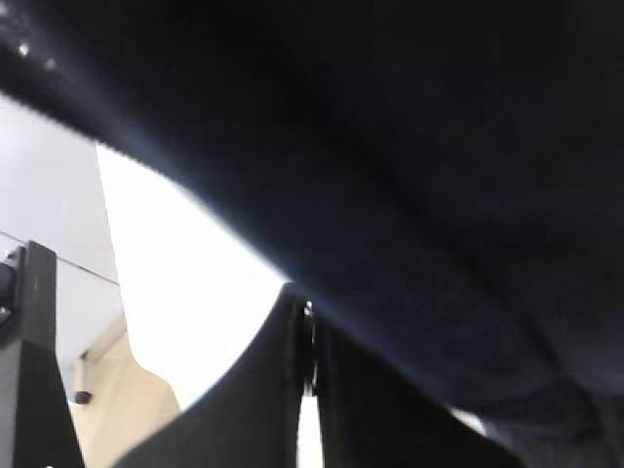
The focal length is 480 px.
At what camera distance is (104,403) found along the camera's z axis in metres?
1.592

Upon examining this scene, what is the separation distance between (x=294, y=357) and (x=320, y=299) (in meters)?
0.020

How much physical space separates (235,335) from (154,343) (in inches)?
2.95

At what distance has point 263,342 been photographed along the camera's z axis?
0.292 feet

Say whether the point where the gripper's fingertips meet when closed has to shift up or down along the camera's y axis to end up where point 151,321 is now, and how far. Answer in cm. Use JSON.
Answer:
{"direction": "down", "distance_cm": 4.1}

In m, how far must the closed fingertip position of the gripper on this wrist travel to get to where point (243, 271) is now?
0.148

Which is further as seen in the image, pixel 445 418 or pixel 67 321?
pixel 67 321

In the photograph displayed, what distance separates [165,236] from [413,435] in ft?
1.017

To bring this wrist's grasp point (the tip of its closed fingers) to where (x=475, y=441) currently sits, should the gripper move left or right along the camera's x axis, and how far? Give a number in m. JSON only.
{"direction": "right", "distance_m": 0.021}

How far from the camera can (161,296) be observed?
0.311m

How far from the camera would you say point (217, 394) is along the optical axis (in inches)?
2.88

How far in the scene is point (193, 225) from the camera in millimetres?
327

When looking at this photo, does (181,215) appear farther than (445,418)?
Yes

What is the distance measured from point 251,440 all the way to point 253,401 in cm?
1.1

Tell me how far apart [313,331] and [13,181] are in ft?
4.501

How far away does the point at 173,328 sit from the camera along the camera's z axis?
0.285 metres

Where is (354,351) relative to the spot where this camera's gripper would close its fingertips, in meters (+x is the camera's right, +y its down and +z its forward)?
(0.008, -0.001, -0.035)

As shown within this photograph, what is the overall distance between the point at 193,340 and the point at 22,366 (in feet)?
0.453

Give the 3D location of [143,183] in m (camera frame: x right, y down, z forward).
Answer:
(-0.150, -0.028, 0.422)

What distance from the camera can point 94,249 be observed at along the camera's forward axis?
1.437 metres

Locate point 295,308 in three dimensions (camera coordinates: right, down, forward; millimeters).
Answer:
(-4, 20, 102)

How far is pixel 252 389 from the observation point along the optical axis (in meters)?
0.074

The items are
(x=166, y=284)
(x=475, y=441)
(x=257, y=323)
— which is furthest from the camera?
(x=166, y=284)

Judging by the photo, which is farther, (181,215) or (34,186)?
(34,186)

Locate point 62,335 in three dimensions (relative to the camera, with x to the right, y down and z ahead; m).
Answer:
(-0.805, 0.384, 1.546)

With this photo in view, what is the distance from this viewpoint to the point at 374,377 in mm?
77

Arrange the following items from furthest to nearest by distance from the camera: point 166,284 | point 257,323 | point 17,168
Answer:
point 17,168 > point 166,284 > point 257,323
